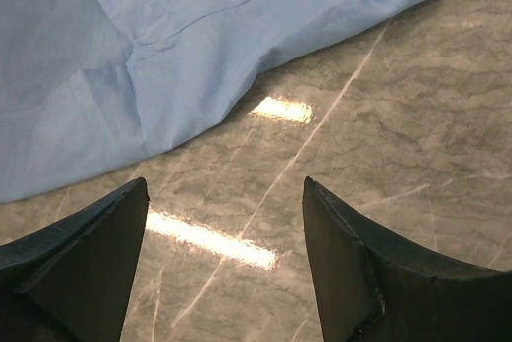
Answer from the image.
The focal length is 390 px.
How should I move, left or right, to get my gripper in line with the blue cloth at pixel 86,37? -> Left.
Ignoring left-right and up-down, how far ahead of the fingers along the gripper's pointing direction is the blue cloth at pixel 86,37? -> 22.5 cm.
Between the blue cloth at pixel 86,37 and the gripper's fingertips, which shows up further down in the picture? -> The gripper's fingertips.
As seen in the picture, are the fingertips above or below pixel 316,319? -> Above.
